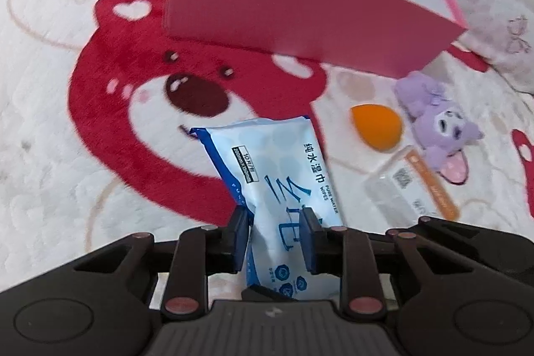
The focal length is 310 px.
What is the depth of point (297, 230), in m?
0.150
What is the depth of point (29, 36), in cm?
21.9
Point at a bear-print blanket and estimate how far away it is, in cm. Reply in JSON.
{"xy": [37, 134], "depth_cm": 18.7}
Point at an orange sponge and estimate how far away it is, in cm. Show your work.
Pixel: (377, 125)
Endpoints: (376, 104), (376, 150)
Apparent size = 150 - 104 = 46 px
Physical size ≈ 4.3 cm
Distance from the camera = focal length * physical size / apparent size = 310 * 4.3 / 46 = 29.0 cm
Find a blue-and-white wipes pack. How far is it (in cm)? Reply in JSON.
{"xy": [281, 167], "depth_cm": 16.2}
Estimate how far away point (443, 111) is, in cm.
29.8
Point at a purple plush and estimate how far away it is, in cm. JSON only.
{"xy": [441, 122], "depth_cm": 29.6}
